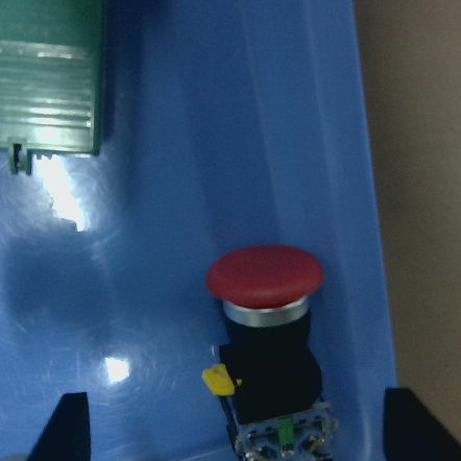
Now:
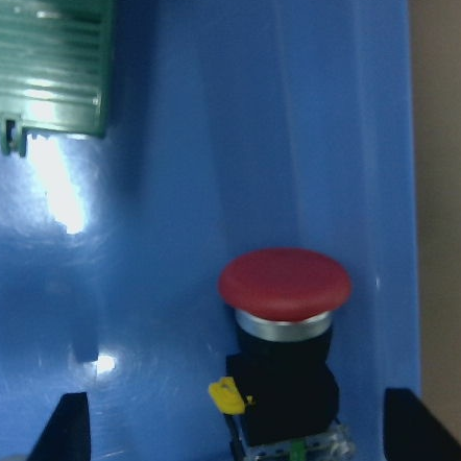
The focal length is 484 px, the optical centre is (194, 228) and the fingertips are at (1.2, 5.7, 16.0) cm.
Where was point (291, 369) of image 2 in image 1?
[275, 352]
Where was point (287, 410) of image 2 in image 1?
[273, 390]
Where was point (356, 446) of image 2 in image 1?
[339, 423]
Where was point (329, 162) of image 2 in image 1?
[298, 166]
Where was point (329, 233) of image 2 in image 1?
[302, 229]
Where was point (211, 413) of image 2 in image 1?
[209, 400]
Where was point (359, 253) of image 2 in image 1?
[330, 246]
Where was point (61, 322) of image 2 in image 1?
[68, 321]
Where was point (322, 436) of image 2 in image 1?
[308, 413]
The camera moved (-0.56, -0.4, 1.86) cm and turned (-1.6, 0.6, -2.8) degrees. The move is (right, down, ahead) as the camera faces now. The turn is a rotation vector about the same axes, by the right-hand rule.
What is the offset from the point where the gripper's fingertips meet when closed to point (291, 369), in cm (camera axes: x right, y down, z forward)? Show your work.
In image 1: (275, 352)
Lens distortion: small
Without the rotation = (275, 352) rotated by (1.6, -0.6, 2.8) degrees = (263, 341)
Disparity in x = 263 - 291 = -28 px
Pixels from centre = 263 - 194 = 69 px
Depth = (focal length · move right - pixels from centre · move ahead) / disparity = (484 · (-0.56) - 69 · 1.86) / (-28) = (-271.04 - 128.34) / (-28) = -399.38 / (-28) = 14.3 cm
Right of the camera = (x - centre x) · depth / focal length = (291 - 194) · 14.3 / 484 = 2.9 cm
Down from the camera = (y - centre y) · depth / focal length = (369 - 228) · 14.3 / 484 = 4.2 cm
Offset = (right, down, depth) - fingertips = (2.9, 4.2, 14.3) - (1.2, 5.7, 16.0) = (1.7, -1.5, -1.7) cm
Between the fingers? maybe
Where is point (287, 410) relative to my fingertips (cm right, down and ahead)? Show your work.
In image 1: (273, 390)
Lens distortion: small
Without the rotation = (273, 390) rotated by (1.6, -0.6, 2.8) degrees = (260, 378)
Disparity in y = 378 - 410 = -32 px
Pixels from centre = 378 - 228 = 150 px
Depth = (focal length · move down - pixels from centre · move ahead) / disparity = (484 · (-0.4) - 150 · 1.86) / (-32) = (-193.6 - 279) / (-32) = -472.6 / (-32) = 14.8 cm
Right of the camera = (x - centre x) · depth / focal length = (287 - 194) · 14.8 / 484 = 2.8 cm
Down from the camera = (y - centre y) · depth / focal length = (410 - 228) · 14.8 / 484 = 5.6 cm
Offset = (right, down, depth) - fingertips = (2.8, 5.6, 14.8) - (1.2, 5.7, 16.0) = (1.6, -0.1, -1.2) cm
Between the fingers? yes
